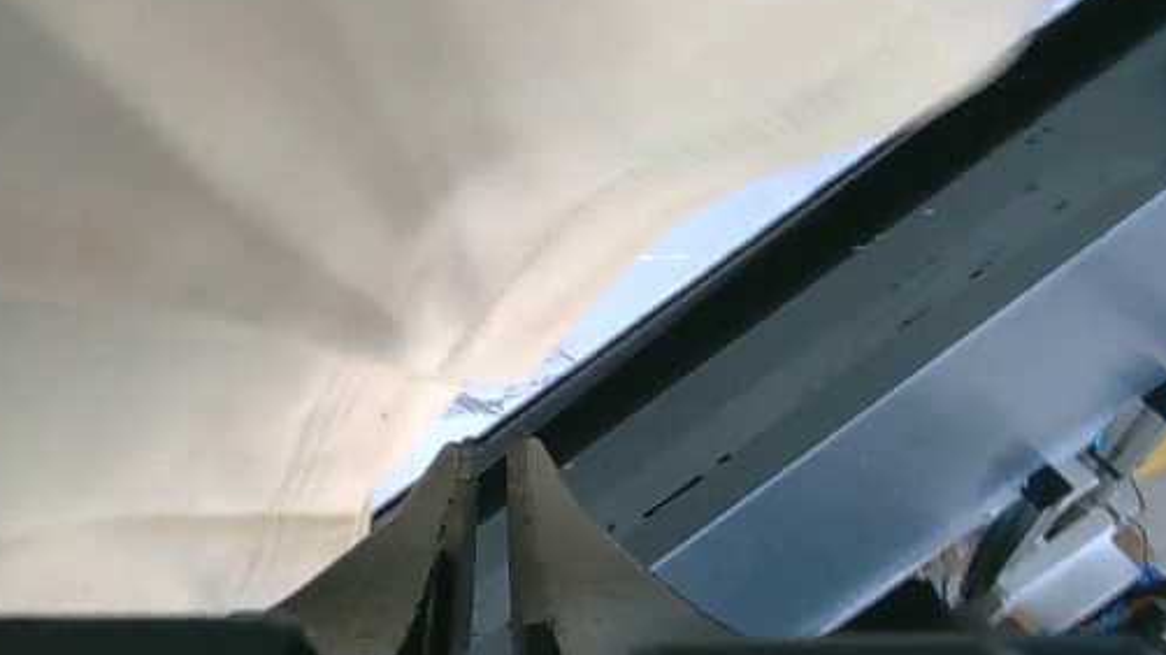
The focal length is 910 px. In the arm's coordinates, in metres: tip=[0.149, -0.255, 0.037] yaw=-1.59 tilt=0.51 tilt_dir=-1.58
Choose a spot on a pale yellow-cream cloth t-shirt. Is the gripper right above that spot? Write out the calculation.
Pale yellow-cream cloth t-shirt: at (198, 124)
Where the gripper would land: (388, 303)
Error right in the picture ≈ -0.025 m
Error up in the picture ≈ 0.054 m
Picture right, in the arm's axes = (cos(yaw), sin(yaw)) = (cos(-1.59), sin(-1.59)) = (-0.019, -1.000)
Picture up, in the arm's axes = (-sin(yaw), cos(yaw)) = (1.000, -0.019)
Move = error right · picture right + error up · picture up = -0.025 · (-0.019, -1.000) + 0.054 · (1.000, -0.019) = (0.054, 0.024) m
Target = tip + move = (0.149, -0.255) + (0.054, 0.024) = (0.203, -0.231) m
Distance to move = √(0.054² + 0.024²) = 0.059 m
Lined up (within 0.02 m)? 0.059 ≥ 0.02, so no
